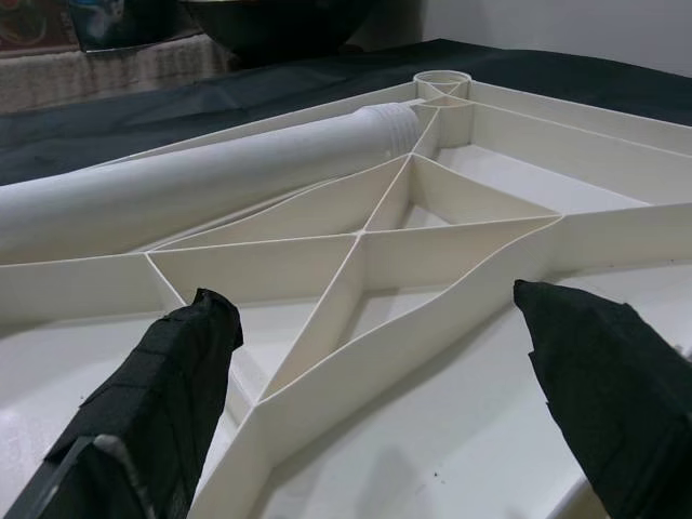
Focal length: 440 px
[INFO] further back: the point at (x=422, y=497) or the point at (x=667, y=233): point at (x=667, y=233)
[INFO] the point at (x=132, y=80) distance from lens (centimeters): 88
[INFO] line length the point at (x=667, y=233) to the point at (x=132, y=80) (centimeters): 96
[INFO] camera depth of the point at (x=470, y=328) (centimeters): 18
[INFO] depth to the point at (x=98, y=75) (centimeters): 85
